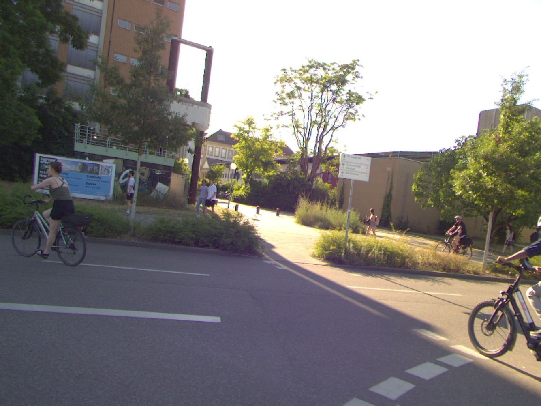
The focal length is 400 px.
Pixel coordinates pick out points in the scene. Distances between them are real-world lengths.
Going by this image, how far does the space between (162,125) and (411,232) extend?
84.0 feet

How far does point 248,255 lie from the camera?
11.7m

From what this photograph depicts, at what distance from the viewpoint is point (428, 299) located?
829 centimetres

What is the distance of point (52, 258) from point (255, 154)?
41.5 m

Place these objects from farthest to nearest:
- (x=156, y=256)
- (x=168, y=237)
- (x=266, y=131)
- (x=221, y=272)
(x=266, y=131), (x=168, y=237), (x=156, y=256), (x=221, y=272)

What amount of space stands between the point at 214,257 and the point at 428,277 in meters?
6.59

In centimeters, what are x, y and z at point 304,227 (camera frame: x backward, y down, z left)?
(-2277, 136, -198)

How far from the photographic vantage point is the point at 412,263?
541 inches

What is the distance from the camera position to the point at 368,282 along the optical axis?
32.1 feet

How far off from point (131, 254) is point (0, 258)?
2.65 meters

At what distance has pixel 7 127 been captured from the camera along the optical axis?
20415mm

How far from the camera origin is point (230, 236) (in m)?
11.6

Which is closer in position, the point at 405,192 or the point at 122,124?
the point at 122,124

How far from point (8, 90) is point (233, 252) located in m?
15.6

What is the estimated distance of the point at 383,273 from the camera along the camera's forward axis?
1176 cm

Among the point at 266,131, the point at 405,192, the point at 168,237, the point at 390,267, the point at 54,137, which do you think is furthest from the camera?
the point at 266,131

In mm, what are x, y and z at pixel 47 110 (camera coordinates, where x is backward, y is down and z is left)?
(-26471, -5533, 13926)

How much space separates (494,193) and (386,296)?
7.43 metres

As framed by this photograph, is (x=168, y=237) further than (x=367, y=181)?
No

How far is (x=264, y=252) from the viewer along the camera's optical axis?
41.7 feet

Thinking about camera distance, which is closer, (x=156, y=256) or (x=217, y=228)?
(x=156, y=256)

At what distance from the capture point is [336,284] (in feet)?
29.0

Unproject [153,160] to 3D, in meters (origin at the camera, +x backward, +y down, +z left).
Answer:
(-21.66, -2.16, 6.11)
